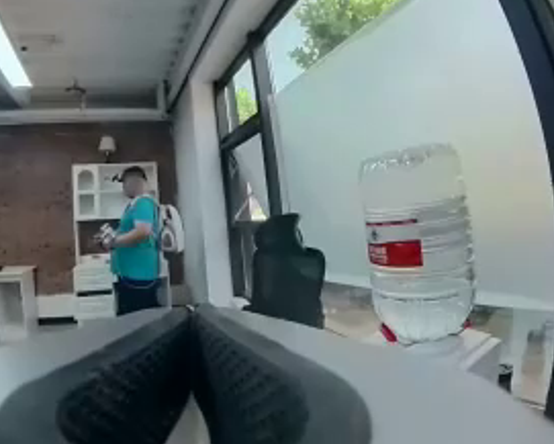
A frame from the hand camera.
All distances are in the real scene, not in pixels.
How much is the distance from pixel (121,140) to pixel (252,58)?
About 7.9 ft, straight-line.
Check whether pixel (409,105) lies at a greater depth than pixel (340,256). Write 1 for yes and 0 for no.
0
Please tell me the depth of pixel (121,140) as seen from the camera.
About 12.2 ft from the camera.
